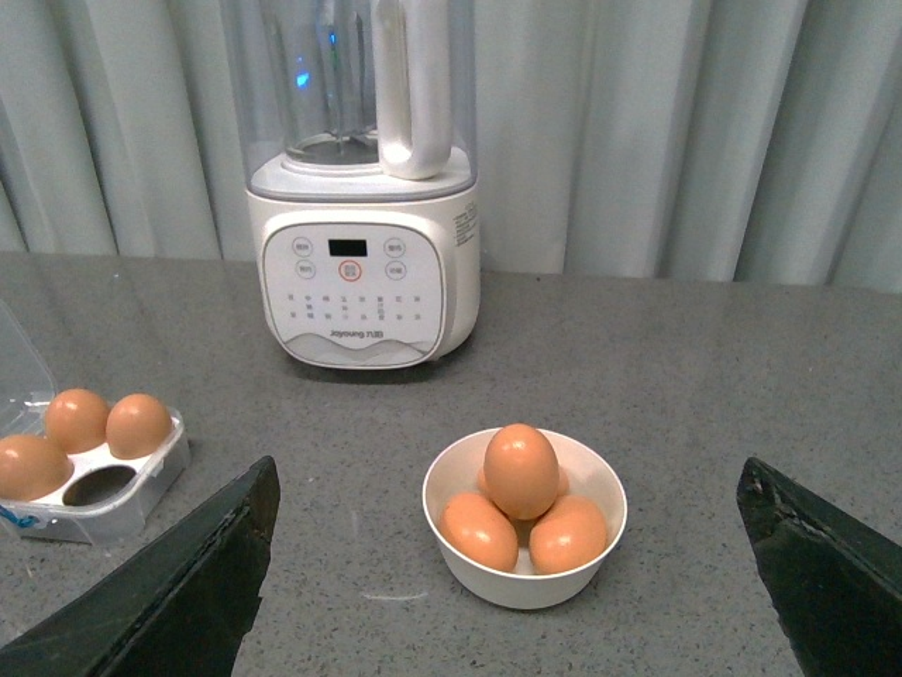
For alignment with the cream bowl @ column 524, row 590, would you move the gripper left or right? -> right
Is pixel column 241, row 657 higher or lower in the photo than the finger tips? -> lower
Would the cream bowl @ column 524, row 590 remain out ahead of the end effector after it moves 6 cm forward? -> yes
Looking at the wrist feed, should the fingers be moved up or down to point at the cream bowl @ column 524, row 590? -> down
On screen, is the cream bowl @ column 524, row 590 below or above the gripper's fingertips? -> below
